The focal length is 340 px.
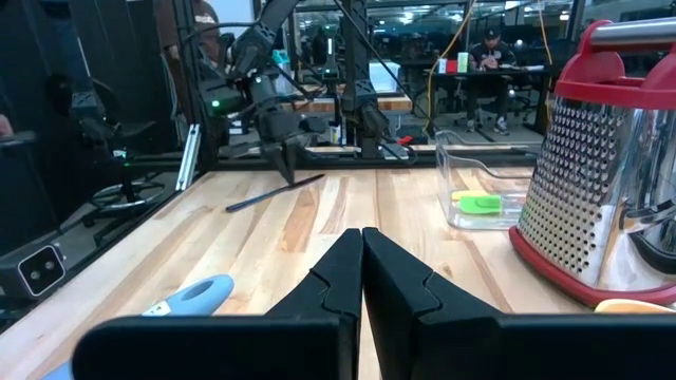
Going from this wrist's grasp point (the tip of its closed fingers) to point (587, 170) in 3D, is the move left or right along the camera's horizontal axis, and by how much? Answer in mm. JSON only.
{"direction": "right", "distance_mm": 220}

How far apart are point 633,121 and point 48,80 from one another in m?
2.987

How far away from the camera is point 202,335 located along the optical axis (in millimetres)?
34

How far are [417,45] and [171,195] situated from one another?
3687 mm

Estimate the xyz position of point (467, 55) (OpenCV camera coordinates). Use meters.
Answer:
(1.308, -1.369, 3.450)

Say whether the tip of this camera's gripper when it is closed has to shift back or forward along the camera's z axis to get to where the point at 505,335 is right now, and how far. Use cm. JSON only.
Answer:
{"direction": "back", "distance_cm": 7.5}

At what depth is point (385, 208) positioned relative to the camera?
56.0 centimetres

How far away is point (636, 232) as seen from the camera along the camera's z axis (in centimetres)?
30.3

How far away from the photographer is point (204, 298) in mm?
127

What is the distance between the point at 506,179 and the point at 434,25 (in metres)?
3.606

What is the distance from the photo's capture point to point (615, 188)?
295mm

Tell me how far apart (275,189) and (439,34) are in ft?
12.116

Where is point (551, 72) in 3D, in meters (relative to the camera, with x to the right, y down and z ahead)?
(2.197, -1.217, 3.491)

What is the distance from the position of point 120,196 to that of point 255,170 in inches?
86.63

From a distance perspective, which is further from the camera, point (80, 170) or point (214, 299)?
point (80, 170)

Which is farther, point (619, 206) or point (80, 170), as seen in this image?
point (80, 170)

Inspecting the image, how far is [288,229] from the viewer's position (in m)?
0.508

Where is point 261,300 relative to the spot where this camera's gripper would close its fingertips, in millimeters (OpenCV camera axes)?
(-92, 98, 255)

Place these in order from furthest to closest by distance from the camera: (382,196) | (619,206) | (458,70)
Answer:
(458,70)
(382,196)
(619,206)

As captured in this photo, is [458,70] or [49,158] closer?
[49,158]

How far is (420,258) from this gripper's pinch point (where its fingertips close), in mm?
333

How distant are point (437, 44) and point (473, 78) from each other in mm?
547

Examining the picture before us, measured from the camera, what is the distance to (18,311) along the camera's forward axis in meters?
0.358

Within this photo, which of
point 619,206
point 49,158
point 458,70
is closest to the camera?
point 619,206

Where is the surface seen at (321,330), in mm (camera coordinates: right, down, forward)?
(-2, 14, 34)

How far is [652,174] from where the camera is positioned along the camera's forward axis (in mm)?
285

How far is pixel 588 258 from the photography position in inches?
12.60
